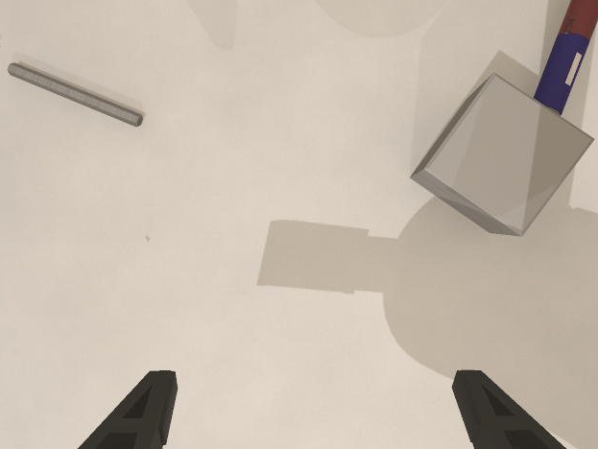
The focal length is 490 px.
Prompt: Does the battery near (569, 50) lie farther from the camera than the spot at pixel (156, 327)? Yes or no?
Response: no

Prompt: Let me know whether the block near (501, 157) is farther from the camera than 8 cm. Yes or no?
Response: yes

Prompt: What's the distance to the spot at pixel (196, 79) from the camera position in cm? Reply in plain English.
Response: The depth of the spot at pixel (196, 79) is 18.7 cm.

Prompt: Tell me how far into the scene the spot at pixel (35, 19) sits, measured from the camera. I need it in cm. Reply in plain English.
Response: As far as I can tell, the spot at pixel (35, 19) is 19.2 cm from the camera.

Prompt: Could you estimate how far the spot at pixel (81, 37) is from the camera in cm? Reply in plain English.
Response: As far as I can tell, the spot at pixel (81, 37) is 19.1 cm from the camera.

Prompt: What distance is there between the spot at pixel (425, 21) and the block near (501, 157) in cm? Reply in plain English.
Response: The block near (501, 157) lies at a distance from the spot at pixel (425, 21) of about 6.6 cm.

Prompt: How far is the battery near (569, 50) located from the spot at pixel (341, 54) in cm? Reply in plain English.
Response: As the crow flies, the battery near (569, 50) to the spot at pixel (341, 54) is 7.7 cm.

Prompt: Find the distance between the spot at pixel (238, 232) and the spot at pixel (156, 327). I need it in cm. Reply in plain English.
Response: As the crow flies, the spot at pixel (238, 232) to the spot at pixel (156, 327) is 4.9 cm.

